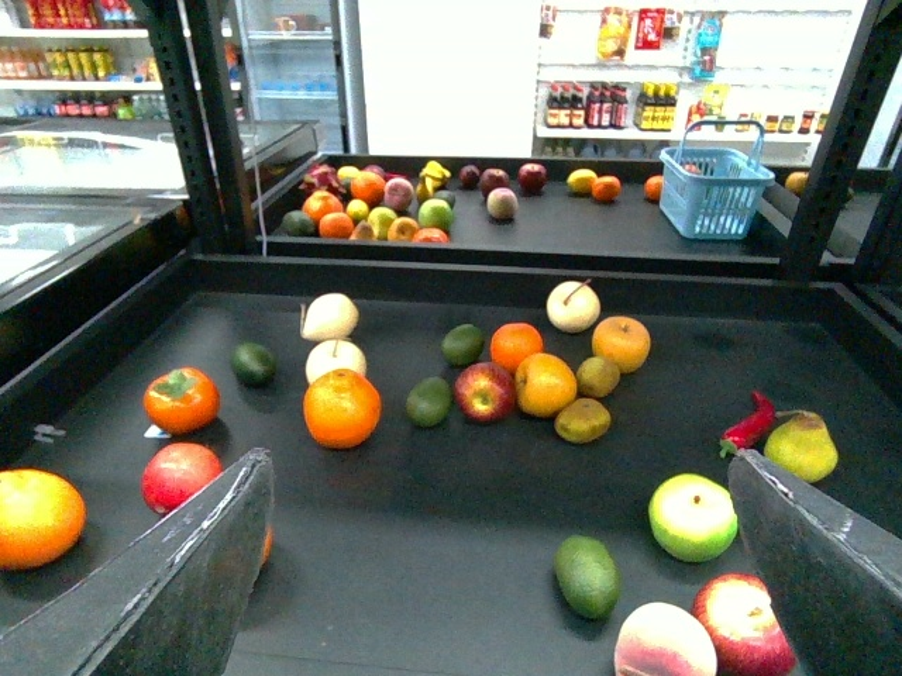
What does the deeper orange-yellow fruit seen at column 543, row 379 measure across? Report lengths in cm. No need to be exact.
approximately 8 cm
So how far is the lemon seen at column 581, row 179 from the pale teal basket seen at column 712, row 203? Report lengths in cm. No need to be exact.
approximately 43 cm
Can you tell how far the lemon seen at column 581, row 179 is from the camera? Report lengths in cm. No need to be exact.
approximately 167 cm
